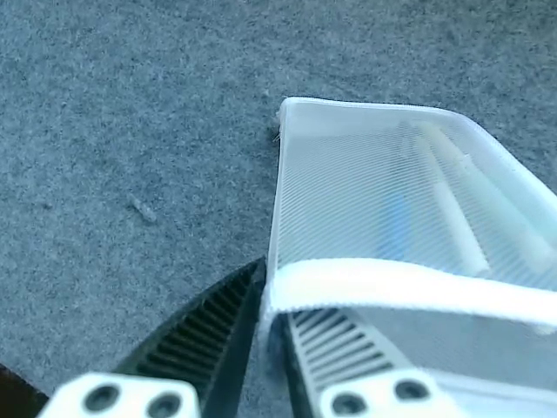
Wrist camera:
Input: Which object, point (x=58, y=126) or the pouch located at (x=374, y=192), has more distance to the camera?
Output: point (x=58, y=126)
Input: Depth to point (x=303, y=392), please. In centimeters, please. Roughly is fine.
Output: 8 centimeters
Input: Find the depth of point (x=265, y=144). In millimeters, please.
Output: 286 millimeters
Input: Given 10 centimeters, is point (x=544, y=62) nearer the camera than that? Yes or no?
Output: no
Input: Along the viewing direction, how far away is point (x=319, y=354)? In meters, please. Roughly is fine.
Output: 0.09 meters
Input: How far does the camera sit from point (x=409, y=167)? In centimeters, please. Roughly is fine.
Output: 25 centimeters
